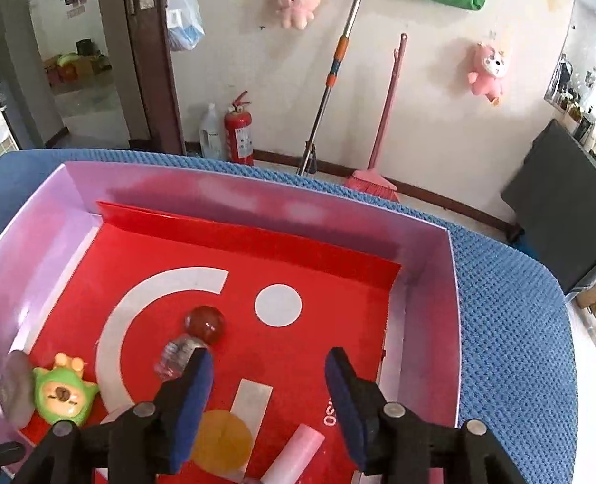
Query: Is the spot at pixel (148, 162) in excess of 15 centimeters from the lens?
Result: Yes.
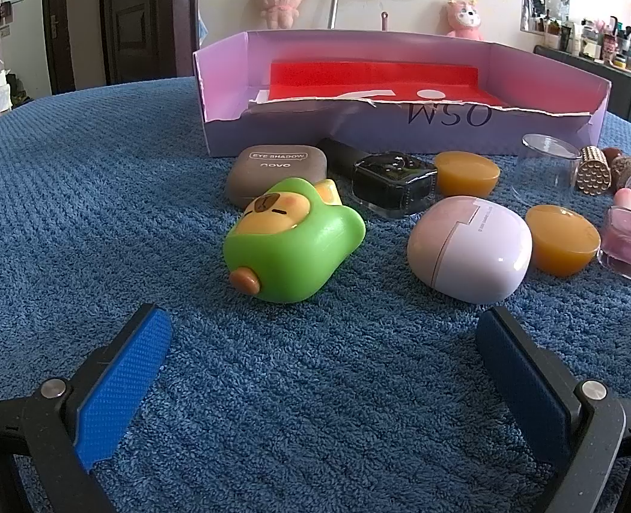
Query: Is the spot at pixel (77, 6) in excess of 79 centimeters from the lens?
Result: Yes.
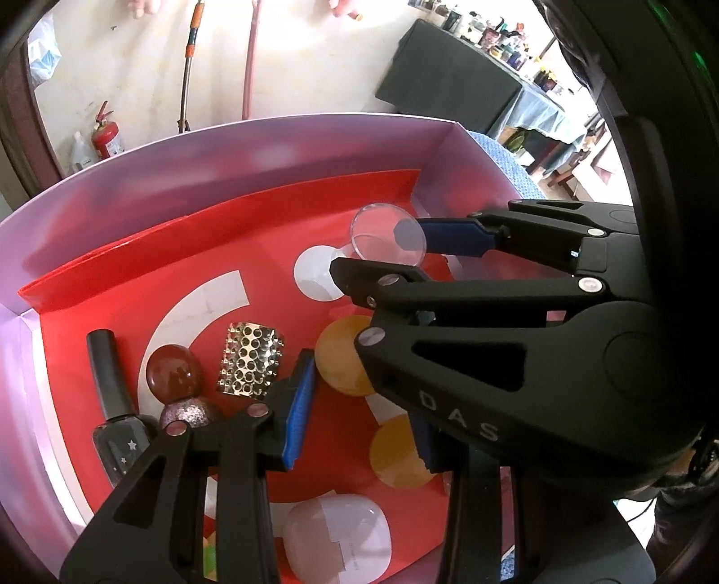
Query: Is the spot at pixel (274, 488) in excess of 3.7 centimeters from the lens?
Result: Yes.
